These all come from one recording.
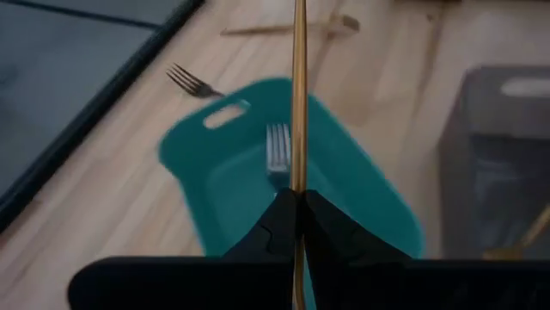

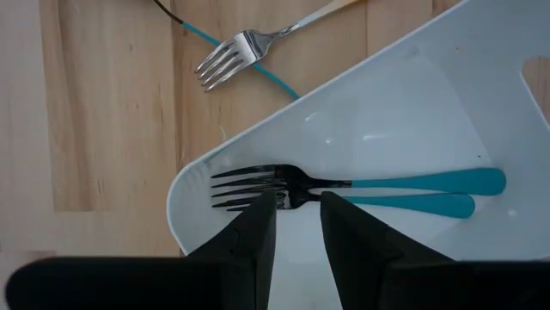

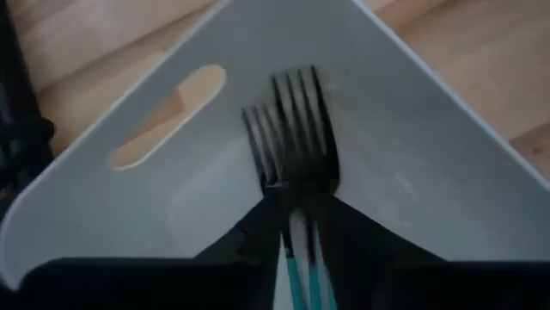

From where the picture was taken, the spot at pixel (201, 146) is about 16 centimetres away.
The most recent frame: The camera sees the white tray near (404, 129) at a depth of 15 centimetres.
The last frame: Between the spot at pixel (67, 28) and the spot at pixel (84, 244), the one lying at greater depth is the spot at pixel (67, 28).
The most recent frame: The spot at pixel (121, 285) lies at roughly 3 centimetres from the camera.
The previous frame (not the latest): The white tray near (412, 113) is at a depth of 20 centimetres.
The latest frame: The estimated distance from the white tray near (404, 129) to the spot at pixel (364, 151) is 2 centimetres.
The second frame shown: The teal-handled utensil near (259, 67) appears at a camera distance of 20 centimetres.
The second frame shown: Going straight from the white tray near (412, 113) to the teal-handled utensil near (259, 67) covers 12 centimetres.
